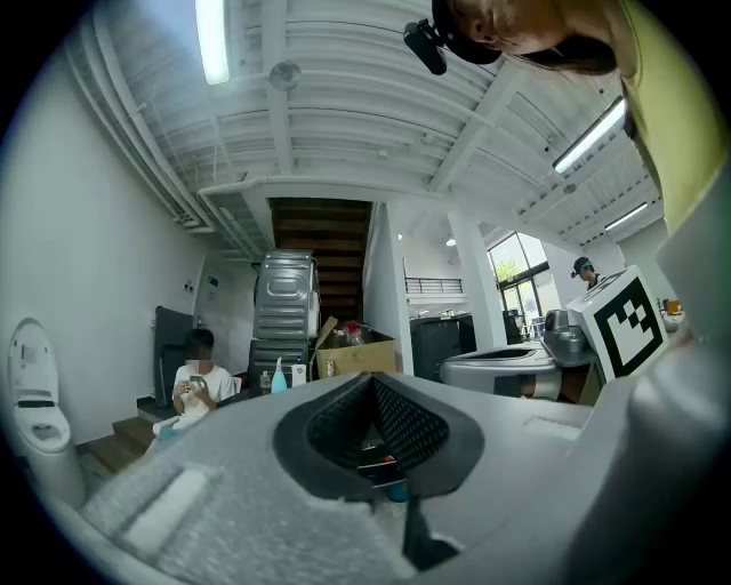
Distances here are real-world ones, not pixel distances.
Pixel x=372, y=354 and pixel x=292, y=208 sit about 185 centimeters from each other.
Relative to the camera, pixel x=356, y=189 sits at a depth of 166 centimeters.
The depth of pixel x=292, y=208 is 186 centimeters.
